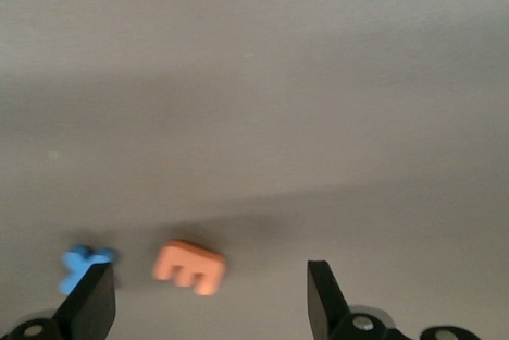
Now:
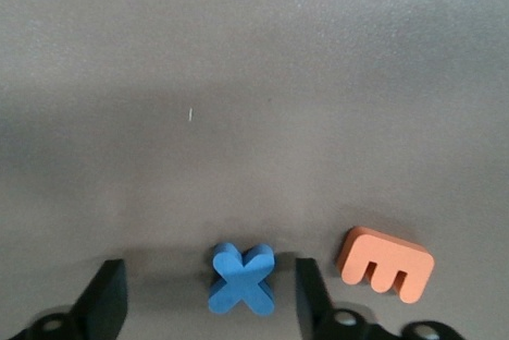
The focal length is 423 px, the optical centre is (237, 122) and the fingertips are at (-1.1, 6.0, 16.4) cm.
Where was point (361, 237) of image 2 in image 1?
[174, 247]
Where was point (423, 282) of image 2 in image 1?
[214, 281]
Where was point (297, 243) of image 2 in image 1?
[127, 248]
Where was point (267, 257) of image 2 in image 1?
[103, 257]
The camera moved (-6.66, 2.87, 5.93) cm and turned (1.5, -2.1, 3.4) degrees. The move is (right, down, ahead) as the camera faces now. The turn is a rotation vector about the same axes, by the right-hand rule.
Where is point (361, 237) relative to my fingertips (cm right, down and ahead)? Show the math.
Match in image 1: (174, 247)
Lens distortion: small
Without the rotation = (174, 247) rotated by (-1.5, 2.1, -3.4) degrees = (197, 262)
Shift in x = 197 - 361 = -164 px
Pixels from centre = 197 - 237 = -40 px
Depth = (focal length × move right - pixels from centre × move ahead) / shift = (423 × (-6.66) - (-40) × 5.93) / (-164) = (-2817.18 - (-237.2)) / (-164) = -2579.98 / (-164) = 15.7 cm
Right of the camera = (x - centre x) × depth / focal length = (361 - 237) × 15.7 / 423 = 4.6 cm
Down from the camera = (y - centre y) × depth / focal length = (237 - 122) × 15.7 / 423 = 4.3 cm
From the fingertips = (right, down, depth) - fingertips = (4.6, 4.3, 15.7) - (-1.1, 6.0, 16.4) = (5.7, -1.7, -0.7) cm
Between the fingers? no
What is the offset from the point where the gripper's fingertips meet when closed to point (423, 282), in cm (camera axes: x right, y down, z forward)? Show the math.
Match in image 1: (214, 281)
Lens distortion: small
Without the rotation = (214, 281) rotated by (-1.5, 2.1, -3.4) degrees = (239, 294)
Shift in x = 239 - 423 = -184 px
Pixels from centre = 239 - 237 = 2 px
Depth = (focal length × move right - pixels from centre × move ahead) / shift = (423 × (-6.66) - 2 × 5.93) / (-184) = (-2817.18 - 11.86) / (-184) = -2829.04 / (-184) = 15.4 cm
Right of the camera = (x - centre x) × depth / focal length = (423 - 237) × 15.4 / 423 = 6.8 cm
Down from the camera = (y - centre y) × depth / focal length = (282 - 122) × 15.4 / 423 = 5.8 cm
From the fingertips = (right, down, depth) - fingertips = (6.8, 5.8, 15.4) - (-1.1, 6.0, 16.4) = (7.9, -0.2, -1.0) cm
Between the fingers? no
